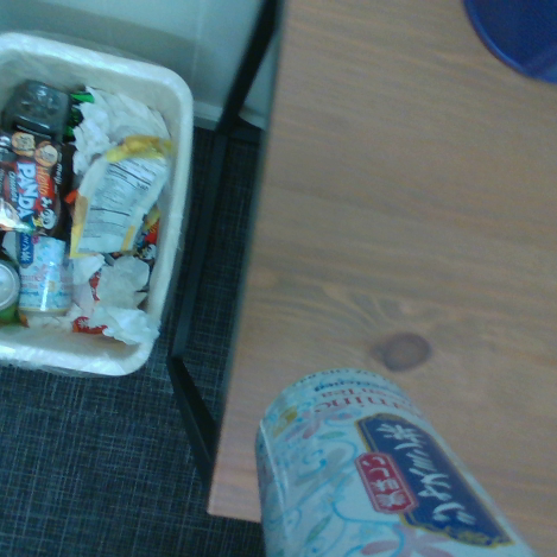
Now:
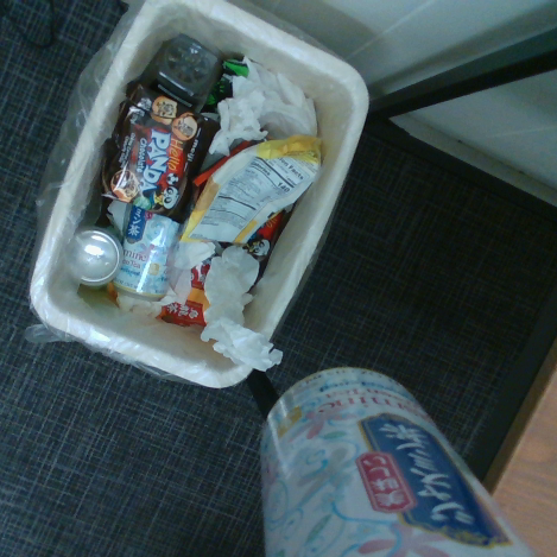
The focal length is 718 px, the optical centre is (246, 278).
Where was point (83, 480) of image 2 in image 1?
[59, 524]
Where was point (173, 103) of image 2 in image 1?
[30, 136]
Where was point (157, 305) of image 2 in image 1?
[66, 322]
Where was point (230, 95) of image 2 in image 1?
[82, 121]
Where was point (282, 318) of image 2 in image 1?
[167, 300]
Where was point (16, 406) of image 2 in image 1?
out of view
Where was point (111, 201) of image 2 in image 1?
[1, 236]
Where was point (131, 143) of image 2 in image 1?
[1, 178]
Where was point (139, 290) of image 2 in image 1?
[43, 308]
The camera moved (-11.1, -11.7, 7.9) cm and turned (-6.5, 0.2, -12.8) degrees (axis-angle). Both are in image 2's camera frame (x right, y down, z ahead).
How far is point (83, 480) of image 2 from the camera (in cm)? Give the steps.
Same point in image 1: (59, 524)
Lens distortion: small
With the camera's turn undone = (59, 524) rotated by (6.5, -0.2, 12.8) degrees = (22, 391)
Parallax in y = 391 − 480 = -89 px
Pixels from centre = 391 − 278 = 113 px
Depth = (focal length × move down − pixels from centre × move ahead) / parallax = (718 × (-11.7) − 113 × 7.9) / (-89) = (-8400.6 − 892.7) / (-89) = -9293.3 / (-89) = 104.4 cm
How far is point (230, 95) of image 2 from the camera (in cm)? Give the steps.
Same point in image 1: (82, 121)
Lens distortion: small
With the camera's turn undone = (82, 121) rotated by (6.5, -0.2, 12.8) degrees = (123, -1)
Parallax in x = 123 − 230 = -107 px
Pixels from centre = 123 − 246 = -123 px
Depth = (focal length × move right − pixels from centre × move ahead) / parallax = (718 × (-11.1) − (-123) × 7.9) / (-107) = (-7969.8 − (-971.7)) / (-107) = -6998.1 / (-107) = 65.4 cm
